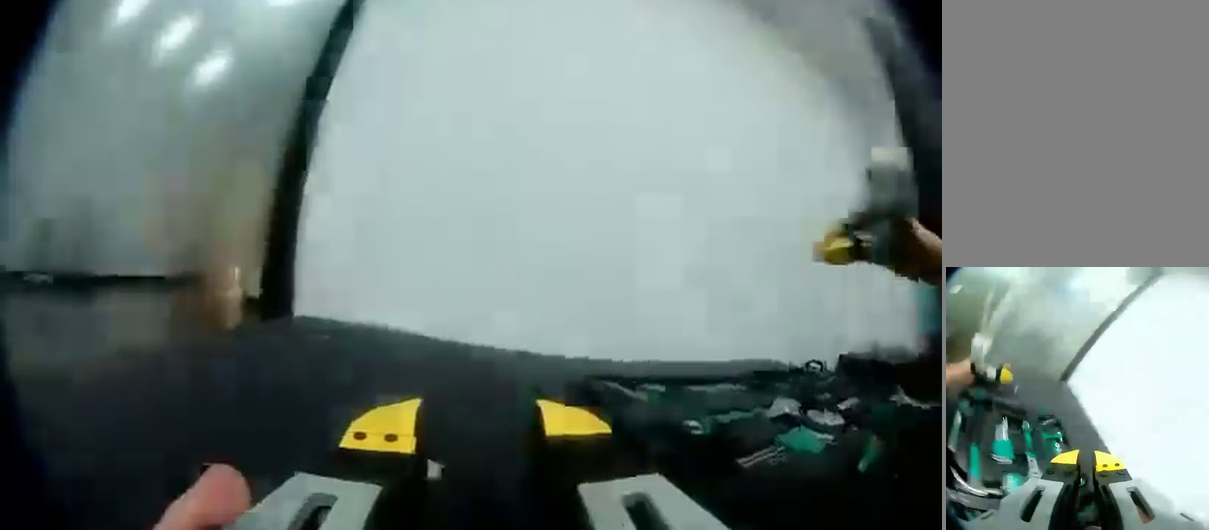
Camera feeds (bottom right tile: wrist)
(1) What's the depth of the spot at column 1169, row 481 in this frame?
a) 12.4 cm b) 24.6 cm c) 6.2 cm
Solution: b)
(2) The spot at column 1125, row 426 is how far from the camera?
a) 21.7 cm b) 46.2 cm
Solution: b)
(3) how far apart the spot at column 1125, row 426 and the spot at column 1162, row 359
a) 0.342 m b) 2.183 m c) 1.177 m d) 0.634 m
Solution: a)
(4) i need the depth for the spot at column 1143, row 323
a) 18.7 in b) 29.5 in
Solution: a)
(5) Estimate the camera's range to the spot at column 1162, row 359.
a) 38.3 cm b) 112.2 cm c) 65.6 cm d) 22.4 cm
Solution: a)
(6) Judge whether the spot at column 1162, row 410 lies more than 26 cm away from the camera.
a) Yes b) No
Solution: a)
